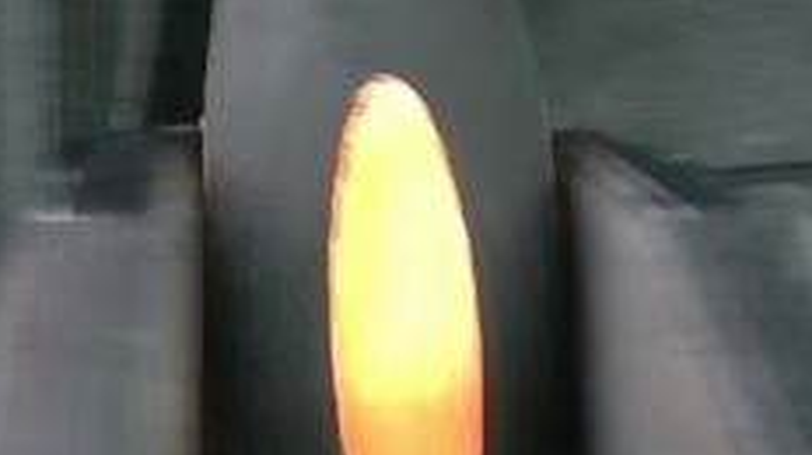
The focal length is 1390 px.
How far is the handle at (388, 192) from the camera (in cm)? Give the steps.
Real size ≈ 2.0 cm
Endpoints: (206, 201), (552, 184)
Size in the image = √((552 − 206)² + (201 − 184)²) = 346 px
Distance from the camera = focal length × real size / size in the image = 1390 × 2.0 / 346 = 8.0 cm
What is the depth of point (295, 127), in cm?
7.9
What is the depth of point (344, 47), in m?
0.08
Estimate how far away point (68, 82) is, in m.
0.10
